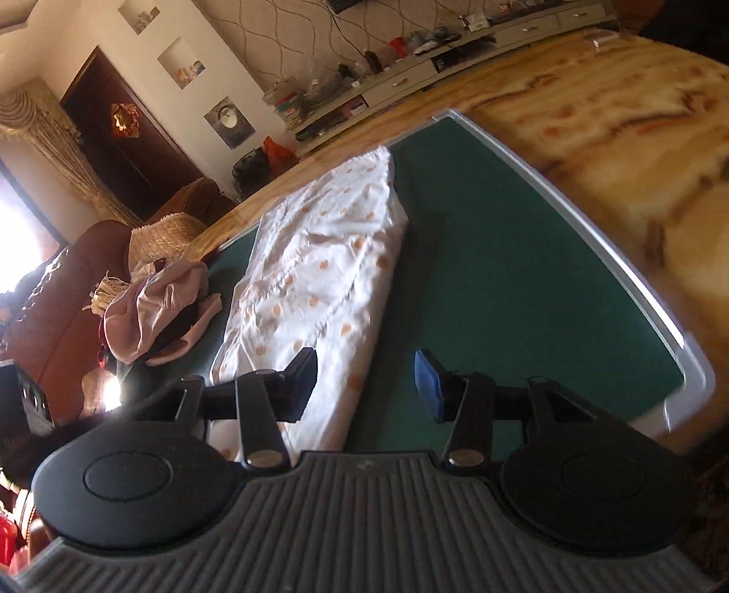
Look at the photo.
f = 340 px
Input: Quick check: how far is the spot at pixel (x=284, y=132) from the spot at pixel (x=192, y=136)? I need it in centimeters. Roughly is fine.
Output: 76 cm
Input: How much distance separates the camera from the spot at pixel (x=420, y=342)? I need it in centimeters. Roughly is fine.
Output: 27 cm
Input: Measure how much further back the spot at pixel (x=192, y=136) is relative to the spot at pixel (x=393, y=212). I need it in centimeters. Roughly is fine.
Output: 177 cm
Input: Please identify which of the spot at pixel (x=585, y=258) and the spot at pixel (x=284, y=132) is nearest the camera.
Output: the spot at pixel (x=585, y=258)
